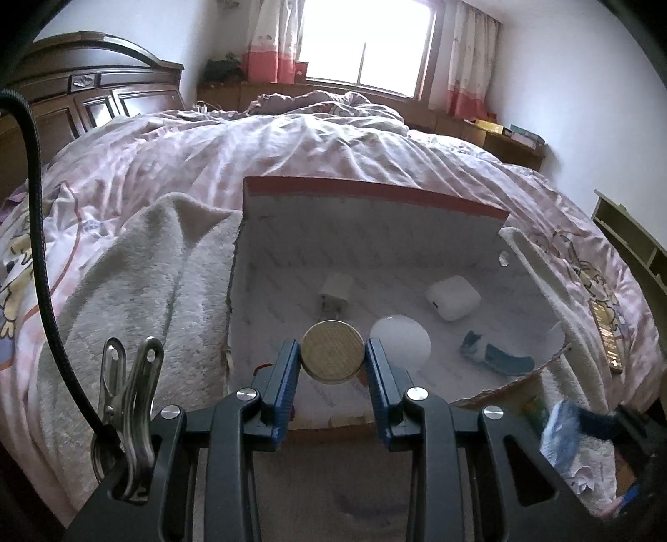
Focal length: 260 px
Work out how far the white rounded case located at 453,297 is from the camera's viewpoint.
A) 22.2 cm
B) 13.5 cm
A
does the camera sit more than 20 cm from the white cup located at 401,340
A) Yes
B) No
B
Camera distance of the cardboard box located at 375,194?
A) 178.5 cm
B) 42.4 cm
C) 20.7 cm
D) 87.0 cm
C
how far away is the round wooden disc located at 332,351 from the camera in this shot
A) 11.5 cm
B) 6.3 cm
C) 38.7 cm
D) 21.1 cm
A
The small white plug adapter located at 337,290 and the spot at 418,71: which one is nearer to the camera?
A) the small white plug adapter located at 337,290
B) the spot at 418,71
A
Checking: how far is the spot at 457,346 from my camera right now?
A) 10.0 cm
B) 20.5 cm
B
How far does the camera sit from the spot at 322,144?
A) 44.6 cm
B) 26.6 cm
C) 74.8 cm
D) 125.3 cm
A
does the spot at 349,104 sit closer to the lens than the spot at 171,323 does
A) Yes
B) No
B
